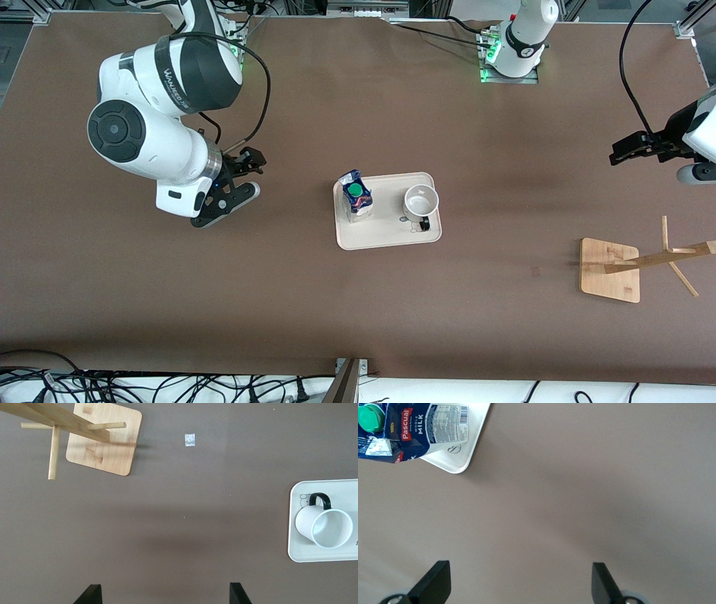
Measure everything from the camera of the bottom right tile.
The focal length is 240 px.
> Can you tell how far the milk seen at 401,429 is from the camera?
32 cm.
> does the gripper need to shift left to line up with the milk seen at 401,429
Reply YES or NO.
YES.
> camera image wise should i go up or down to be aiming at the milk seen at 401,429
Up.
